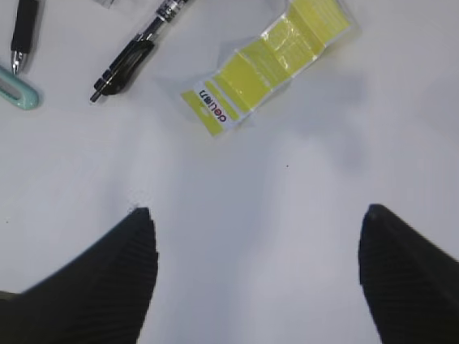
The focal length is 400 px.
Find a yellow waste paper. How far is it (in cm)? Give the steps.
Location: (315, 19)
Edge pixels: (254, 41), (287, 81)
Size in the image = √((287 − 254)² + (81 − 41)²) = 52 px
Actual size ≈ 3.5 cm
Distance = focal length × actual size ÷ size in the image = 400 × 3.5 ÷ 52 = 26.9 cm
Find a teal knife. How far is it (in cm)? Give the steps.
Location: (12, 88)
Edge pixels: (6, 100), (21, 80)
Size in the image = √((21 − 6)² + (100 − 80)²) = 25 px
Actual size ≈ 1.7 cm
Distance = focal length × actual size ÷ size in the image = 400 × 1.7 ÷ 25 = 27.2 cm
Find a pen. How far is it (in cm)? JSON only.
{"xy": [113, 80], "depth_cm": 27.4}
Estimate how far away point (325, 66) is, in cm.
27.4
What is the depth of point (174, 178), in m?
0.281
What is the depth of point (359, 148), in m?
0.273
